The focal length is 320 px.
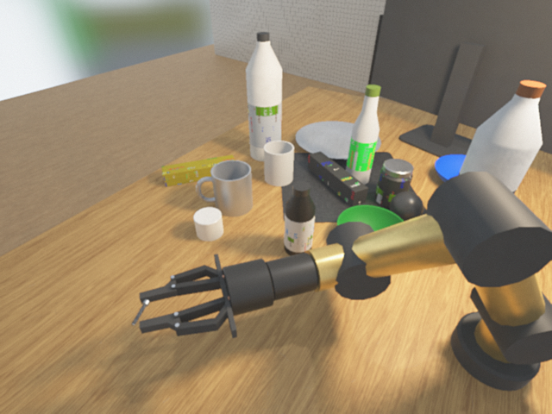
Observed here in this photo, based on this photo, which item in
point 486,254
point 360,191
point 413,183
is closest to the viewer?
point 486,254

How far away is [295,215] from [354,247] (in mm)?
144

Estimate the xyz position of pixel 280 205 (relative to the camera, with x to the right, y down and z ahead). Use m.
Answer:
(0.011, -0.003, 0.739)

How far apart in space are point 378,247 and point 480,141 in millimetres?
264

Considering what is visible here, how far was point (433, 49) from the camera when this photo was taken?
89.5cm

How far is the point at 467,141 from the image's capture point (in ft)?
3.21

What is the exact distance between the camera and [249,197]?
27.71 inches

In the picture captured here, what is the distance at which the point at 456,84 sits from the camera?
855 mm

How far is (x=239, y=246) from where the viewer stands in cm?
63.6

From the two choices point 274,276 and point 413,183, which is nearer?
point 274,276

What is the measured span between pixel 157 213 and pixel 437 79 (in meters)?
0.84

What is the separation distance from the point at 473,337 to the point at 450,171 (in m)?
0.52

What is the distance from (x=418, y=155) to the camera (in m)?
0.93

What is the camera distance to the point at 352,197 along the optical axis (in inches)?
28.39

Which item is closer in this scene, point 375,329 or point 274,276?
point 274,276

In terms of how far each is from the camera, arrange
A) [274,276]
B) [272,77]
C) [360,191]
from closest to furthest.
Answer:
1. [274,276]
2. [360,191]
3. [272,77]

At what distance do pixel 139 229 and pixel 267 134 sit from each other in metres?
0.40

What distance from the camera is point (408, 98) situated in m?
1.01

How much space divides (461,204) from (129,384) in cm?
45.8

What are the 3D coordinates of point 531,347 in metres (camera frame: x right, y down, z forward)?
(0.293, 0.161, 0.369)

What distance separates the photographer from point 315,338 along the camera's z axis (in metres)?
0.48

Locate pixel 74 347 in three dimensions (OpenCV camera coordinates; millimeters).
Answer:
(-295, 205, 471)

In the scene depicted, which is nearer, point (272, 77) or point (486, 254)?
point (486, 254)
